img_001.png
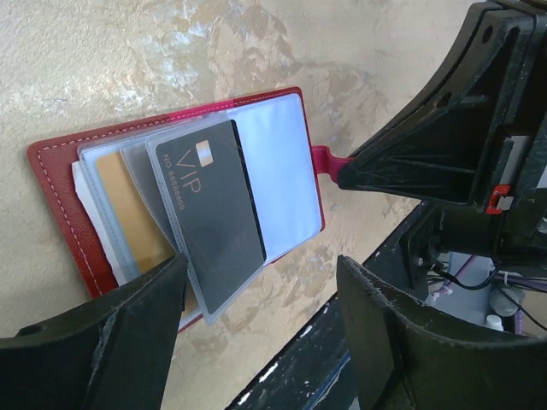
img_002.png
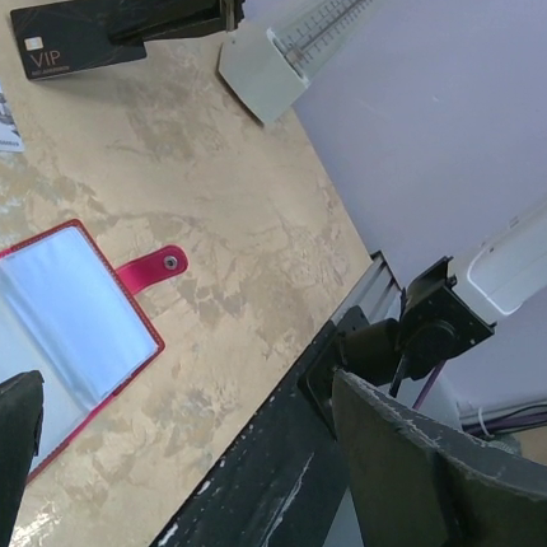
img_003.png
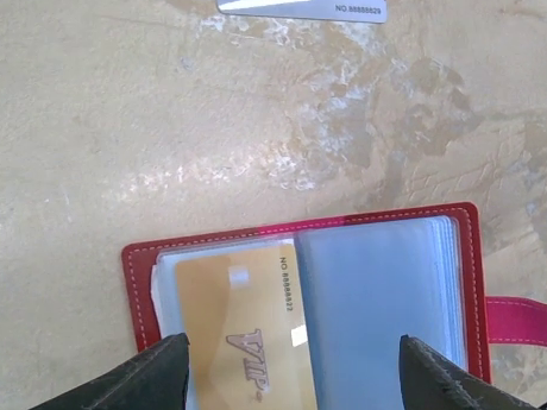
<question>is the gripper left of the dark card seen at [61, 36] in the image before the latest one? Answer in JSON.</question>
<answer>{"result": false}</answer>
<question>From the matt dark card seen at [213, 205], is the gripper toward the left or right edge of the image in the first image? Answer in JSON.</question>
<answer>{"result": "right"}</answer>
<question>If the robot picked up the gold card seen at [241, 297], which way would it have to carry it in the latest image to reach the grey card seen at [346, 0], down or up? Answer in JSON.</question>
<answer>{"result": "up"}</answer>
